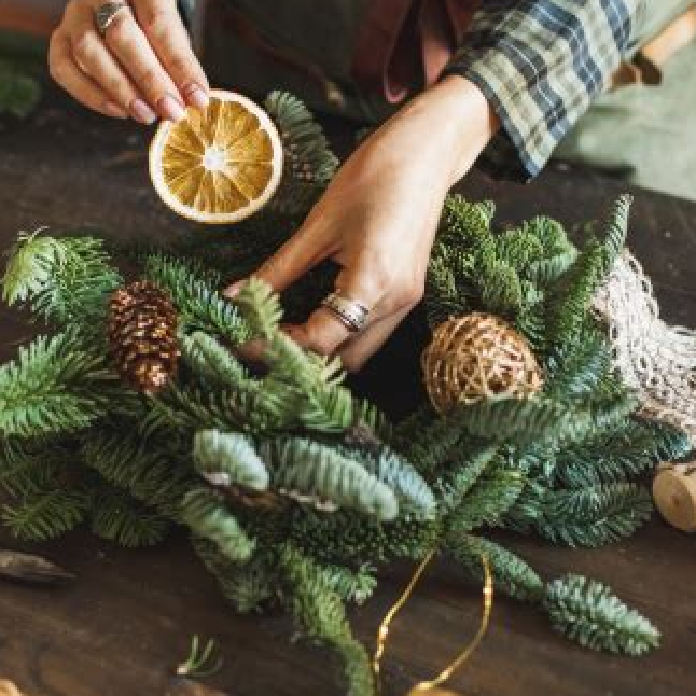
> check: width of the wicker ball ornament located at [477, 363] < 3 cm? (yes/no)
no
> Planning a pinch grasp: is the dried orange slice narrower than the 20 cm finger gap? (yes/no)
yes
